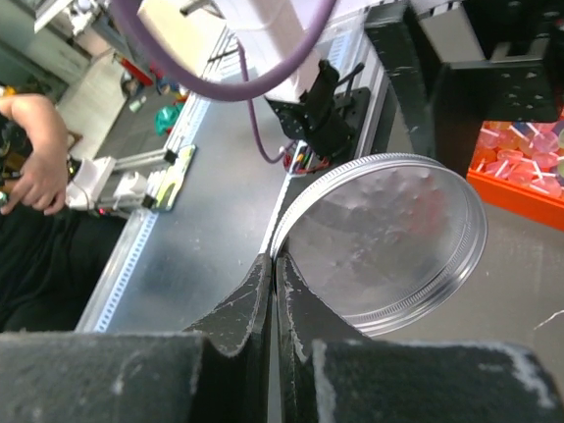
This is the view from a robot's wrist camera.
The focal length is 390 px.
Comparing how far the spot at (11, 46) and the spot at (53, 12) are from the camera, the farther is the spot at (11, 46).
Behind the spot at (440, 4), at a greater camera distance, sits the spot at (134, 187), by 11 in.
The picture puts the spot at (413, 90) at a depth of 7 in.
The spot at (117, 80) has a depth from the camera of 159 in.
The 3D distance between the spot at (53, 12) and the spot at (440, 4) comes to 28 in.
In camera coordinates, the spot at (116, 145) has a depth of 138 in.
